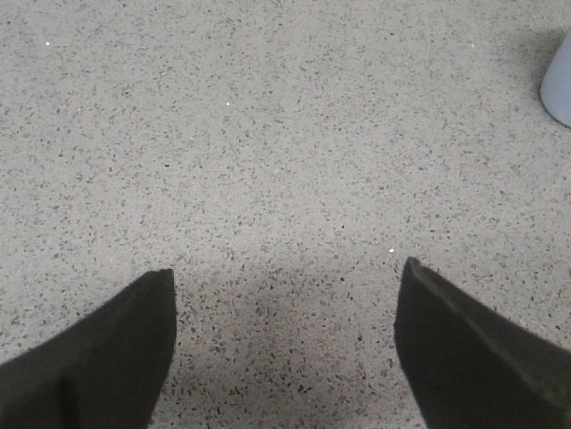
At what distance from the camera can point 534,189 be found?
290 mm

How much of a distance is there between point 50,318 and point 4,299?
2.8cm

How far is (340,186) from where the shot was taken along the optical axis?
280mm

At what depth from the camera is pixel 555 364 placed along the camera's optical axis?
71 mm

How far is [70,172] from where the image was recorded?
0.883 feet

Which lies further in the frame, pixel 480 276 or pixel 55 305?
pixel 480 276

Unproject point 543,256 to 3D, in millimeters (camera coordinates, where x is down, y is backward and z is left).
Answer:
(38, -270, -157)

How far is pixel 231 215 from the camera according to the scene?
26.5 cm

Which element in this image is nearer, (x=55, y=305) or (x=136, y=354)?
(x=136, y=354)

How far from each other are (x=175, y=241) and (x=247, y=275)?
0.047m

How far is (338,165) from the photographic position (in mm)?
286

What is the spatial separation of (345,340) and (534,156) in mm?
184

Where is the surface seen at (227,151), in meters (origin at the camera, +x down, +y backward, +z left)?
(-0.028, -0.284, 0.038)

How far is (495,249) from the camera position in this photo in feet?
0.884

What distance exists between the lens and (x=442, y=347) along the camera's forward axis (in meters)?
0.092

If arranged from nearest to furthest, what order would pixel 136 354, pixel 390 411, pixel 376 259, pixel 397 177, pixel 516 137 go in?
pixel 136 354, pixel 390 411, pixel 376 259, pixel 397 177, pixel 516 137

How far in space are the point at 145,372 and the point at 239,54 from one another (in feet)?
0.877

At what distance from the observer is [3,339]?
226 millimetres

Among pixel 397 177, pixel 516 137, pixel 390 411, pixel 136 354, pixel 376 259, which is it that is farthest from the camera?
pixel 516 137

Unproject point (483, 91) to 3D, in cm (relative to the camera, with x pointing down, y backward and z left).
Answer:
(-7.6, -32.4, -14.5)

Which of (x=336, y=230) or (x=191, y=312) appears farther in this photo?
(x=336, y=230)

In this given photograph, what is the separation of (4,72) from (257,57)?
0.171m

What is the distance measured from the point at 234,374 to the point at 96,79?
0.696 feet
